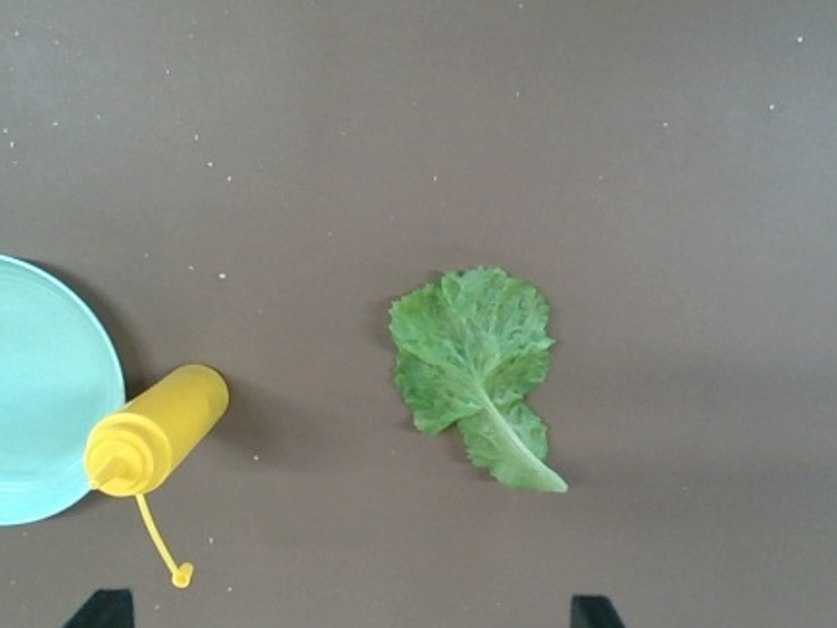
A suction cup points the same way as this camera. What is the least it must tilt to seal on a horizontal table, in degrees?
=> 9
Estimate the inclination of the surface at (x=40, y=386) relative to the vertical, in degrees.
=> 88
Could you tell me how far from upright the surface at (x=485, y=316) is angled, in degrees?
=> 78
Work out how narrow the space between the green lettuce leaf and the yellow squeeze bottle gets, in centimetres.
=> 11.7
